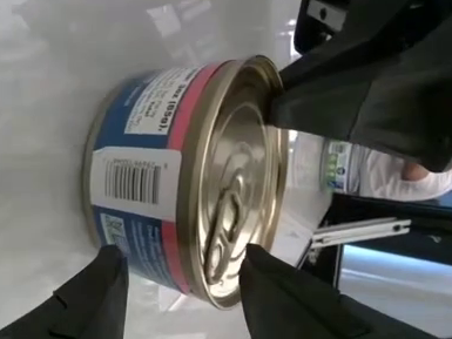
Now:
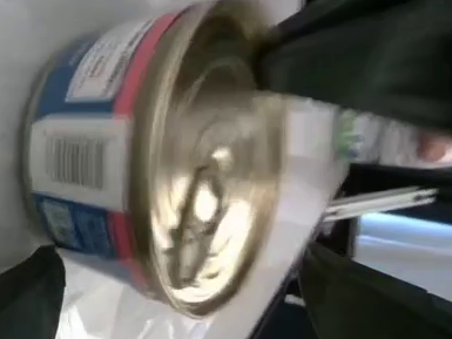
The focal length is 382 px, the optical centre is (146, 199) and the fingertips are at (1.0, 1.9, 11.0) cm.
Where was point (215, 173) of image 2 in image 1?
[235, 193]
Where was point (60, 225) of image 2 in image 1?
[115, 233]
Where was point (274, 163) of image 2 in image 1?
[277, 187]
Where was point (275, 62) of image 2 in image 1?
[280, 106]
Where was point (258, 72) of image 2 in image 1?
[268, 113]
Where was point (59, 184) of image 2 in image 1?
[117, 200]
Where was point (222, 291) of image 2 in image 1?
[237, 289]
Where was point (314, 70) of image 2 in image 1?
[312, 112]
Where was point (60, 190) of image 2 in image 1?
[118, 205]
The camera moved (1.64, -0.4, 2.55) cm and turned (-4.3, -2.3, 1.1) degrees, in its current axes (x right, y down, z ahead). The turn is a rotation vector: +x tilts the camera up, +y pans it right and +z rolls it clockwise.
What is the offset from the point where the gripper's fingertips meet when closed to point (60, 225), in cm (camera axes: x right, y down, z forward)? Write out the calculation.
Same point in image 1: (115, 233)
Lens distortion: small
Without the rotation = (115, 233) rotated by (4.3, 2.3, -1.1) degrees = (131, 205)
Disparity in x = 131 − 60 = 71 px
Pixels from centre = 131 − 146 = -15 px
Depth = (focal length × move right − pixels from centre × move ahead) / disparity = (382 × 1.64 − (-15) × 2.55) / 71 = (626.48 − (-38.25)) / 71 = 664.73 / 71 = 9.4 cm
Right of the camera = (x − centre x) × depth / focal length = (60 − 146) × 9.4 / 382 = -2.1 cm
Down from the camera = (y − centre y) × depth / focal length = (225 − 199) × 9.4 / 382 = 0.6 cm
From the fingertips = (right, down, depth) − fingertips = (-2.1, 0.6, 9.4) − (1.0, 1.9, 11.0) = (-3.1, -1.3, -1.6) cm
Between the fingers? maybe
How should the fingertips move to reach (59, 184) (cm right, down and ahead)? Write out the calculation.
Same point in image 1: (117, 200)
Lens distortion: small
Without the rotation = (117, 200) rotated by (4.3, 2.3, -1.1) degrees = (132, 172)
Disparity in x = 132 − 59 = 73 px
Pixels from centre = 132 − 146 = -14 px
Depth = (focal length × move right − pixels from centre × move ahead) / disparity = (382 × 1.64 − (-14) × 2.55) / 73 = (626.48 − (-35.7)) / 73 = 662.18 / 73 = 9.1 cm
Right of the camera = (x − centre x) × depth / focal length = (59 − 146) × 9.1 / 382 = -2.1 cm
Down from the camera = (y − centre y) × depth / focal length = (184 − 199) × 9.1 / 382 = -0.4 cm
From the fingertips = (right, down, depth) − fingertips = (-2.1, -0.4, 9.1) − (1.0, 1.9, 11.0) = (-3.1, -2.3, -1.9) cm
Between the fingers? no
